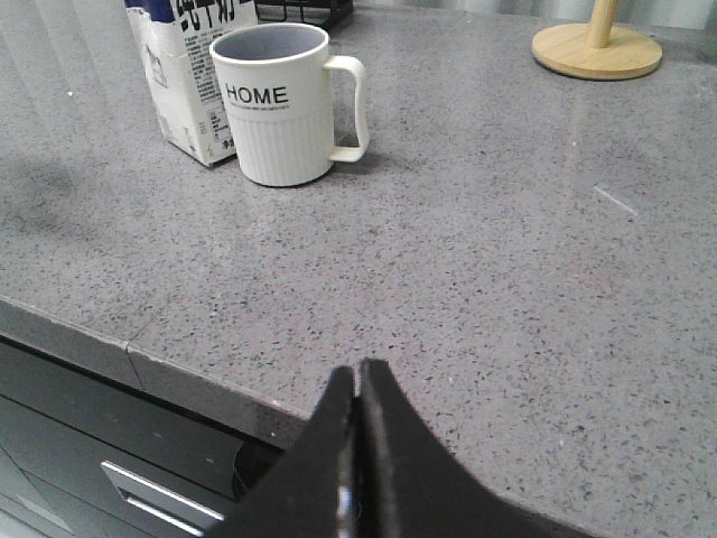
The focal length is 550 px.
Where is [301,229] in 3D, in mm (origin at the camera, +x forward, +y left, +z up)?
(377, 36, 18)

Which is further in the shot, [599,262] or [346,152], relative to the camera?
[346,152]

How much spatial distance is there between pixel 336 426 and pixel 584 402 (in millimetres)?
210

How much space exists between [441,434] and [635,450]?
83mm

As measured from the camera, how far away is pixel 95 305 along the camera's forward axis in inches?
12.90

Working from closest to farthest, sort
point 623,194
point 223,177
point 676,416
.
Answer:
point 676,416
point 623,194
point 223,177

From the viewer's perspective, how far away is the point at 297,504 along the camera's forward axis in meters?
0.067

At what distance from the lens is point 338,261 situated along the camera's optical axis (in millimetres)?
347

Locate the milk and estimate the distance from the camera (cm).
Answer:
[180,79], 39.3 cm

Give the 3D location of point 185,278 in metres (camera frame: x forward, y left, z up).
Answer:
(0.342, 0.105, -0.014)

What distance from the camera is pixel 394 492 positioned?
0.227ft

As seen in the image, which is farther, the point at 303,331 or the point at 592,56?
the point at 592,56

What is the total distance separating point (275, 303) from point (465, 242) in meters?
0.128

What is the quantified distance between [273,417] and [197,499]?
0.235 meters

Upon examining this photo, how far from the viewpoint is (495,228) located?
367mm

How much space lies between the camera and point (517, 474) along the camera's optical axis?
0.770 feet

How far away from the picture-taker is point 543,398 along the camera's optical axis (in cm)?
26.3

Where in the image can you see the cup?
(281,107)

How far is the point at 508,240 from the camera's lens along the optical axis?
357 mm
